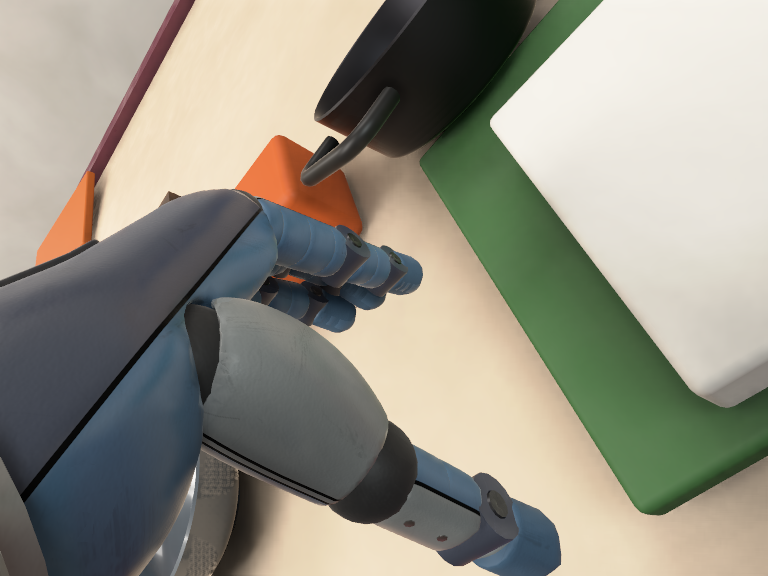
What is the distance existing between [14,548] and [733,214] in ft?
0.575

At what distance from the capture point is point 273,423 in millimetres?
79

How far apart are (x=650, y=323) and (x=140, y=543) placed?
5.80 inches

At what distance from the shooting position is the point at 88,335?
0.064 metres

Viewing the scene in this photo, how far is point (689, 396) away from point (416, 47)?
0.195 meters

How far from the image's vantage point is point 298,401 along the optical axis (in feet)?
0.262

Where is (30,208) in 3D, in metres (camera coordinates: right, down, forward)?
(-1.605, -0.361, 2.384)

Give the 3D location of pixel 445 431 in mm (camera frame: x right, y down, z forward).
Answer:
(33, 77, 280)

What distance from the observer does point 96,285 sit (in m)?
0.070

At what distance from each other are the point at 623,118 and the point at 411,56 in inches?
4.54

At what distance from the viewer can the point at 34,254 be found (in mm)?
2532

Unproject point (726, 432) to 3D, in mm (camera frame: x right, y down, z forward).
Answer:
(104, 44, 160)

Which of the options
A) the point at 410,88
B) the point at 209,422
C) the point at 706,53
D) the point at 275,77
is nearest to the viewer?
the point at 209,422

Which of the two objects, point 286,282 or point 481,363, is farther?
point 481,363

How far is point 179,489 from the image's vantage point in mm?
70

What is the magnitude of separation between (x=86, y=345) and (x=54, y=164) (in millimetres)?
2693

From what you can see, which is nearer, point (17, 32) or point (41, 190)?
point (17, 32)

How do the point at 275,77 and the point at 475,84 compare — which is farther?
the point at 275,77

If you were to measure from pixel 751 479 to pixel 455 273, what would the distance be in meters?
0.172

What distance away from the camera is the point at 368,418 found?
3.48 inches

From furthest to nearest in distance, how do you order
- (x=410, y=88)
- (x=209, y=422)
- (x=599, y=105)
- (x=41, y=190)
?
(x=41, y=190) > (x=410, y=88) > (x=599, y=105) > (x=209, y=422)

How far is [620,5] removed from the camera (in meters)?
0.204

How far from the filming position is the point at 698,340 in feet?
0.485
